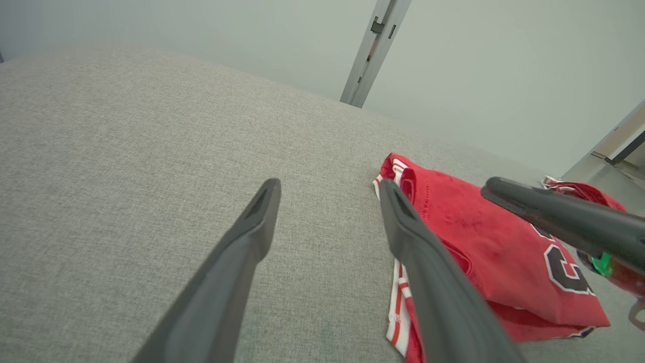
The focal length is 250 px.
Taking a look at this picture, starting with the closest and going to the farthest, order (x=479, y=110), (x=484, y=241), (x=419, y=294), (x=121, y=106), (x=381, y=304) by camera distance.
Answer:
(x=419, y=294) → (x=381, y=304) → (x=484, y=241) → (x=121, y=106) → (x=479, y=110)

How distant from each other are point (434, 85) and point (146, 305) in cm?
83.3

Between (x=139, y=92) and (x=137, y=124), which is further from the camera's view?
(x=139, y=92)

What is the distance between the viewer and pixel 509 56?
27.91 inches

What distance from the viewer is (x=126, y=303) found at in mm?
135

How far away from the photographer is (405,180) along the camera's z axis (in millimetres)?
233

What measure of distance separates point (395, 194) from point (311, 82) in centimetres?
69.3

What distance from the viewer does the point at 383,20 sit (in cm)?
64.2

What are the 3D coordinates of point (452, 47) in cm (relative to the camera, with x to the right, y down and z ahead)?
(36.6, -35.9, 68.6)

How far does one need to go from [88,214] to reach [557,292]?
379 millimetres

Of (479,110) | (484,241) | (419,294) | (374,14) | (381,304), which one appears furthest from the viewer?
(479,110)

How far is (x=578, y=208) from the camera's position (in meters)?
0.121

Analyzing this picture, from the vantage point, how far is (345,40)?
0.658 m

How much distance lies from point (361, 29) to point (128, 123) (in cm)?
60.6

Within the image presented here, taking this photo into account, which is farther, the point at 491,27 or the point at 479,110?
the point at 479,110

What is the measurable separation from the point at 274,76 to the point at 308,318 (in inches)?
26.53

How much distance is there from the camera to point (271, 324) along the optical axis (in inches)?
5.99

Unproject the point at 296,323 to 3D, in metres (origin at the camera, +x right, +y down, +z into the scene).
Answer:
(-0.018, 0.098, 0.157)

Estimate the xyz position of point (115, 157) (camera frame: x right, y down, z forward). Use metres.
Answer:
(-0.174, -0.013, 0.198)

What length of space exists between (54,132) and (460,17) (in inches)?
32.97

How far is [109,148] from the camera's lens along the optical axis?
0.202m

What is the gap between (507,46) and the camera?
0.692 metres

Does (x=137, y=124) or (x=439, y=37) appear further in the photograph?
(x=439, y=37)
